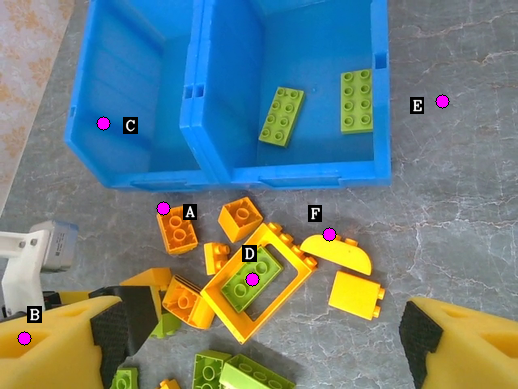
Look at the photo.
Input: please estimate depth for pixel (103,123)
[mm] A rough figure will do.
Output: 346 mm
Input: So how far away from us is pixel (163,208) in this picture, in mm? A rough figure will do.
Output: 393 mm
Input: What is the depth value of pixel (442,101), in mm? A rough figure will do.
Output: 296 mm
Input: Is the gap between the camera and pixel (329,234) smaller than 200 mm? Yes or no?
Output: no
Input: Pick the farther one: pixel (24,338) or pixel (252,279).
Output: pixel (252,279)
